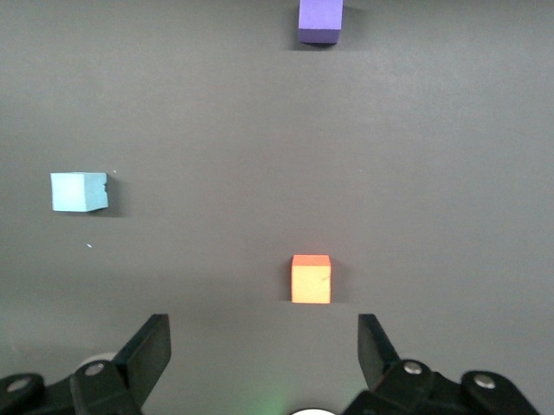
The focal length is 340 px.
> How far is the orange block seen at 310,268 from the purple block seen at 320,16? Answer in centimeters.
I'd say 37.5 cm.
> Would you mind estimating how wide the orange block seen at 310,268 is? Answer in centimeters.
Something like 6.0 cm.
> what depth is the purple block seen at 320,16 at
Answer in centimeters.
Close to 47.8 cm.
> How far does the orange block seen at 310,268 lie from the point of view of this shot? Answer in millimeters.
The orange block seen at 310,268 sits about 532 mm away.
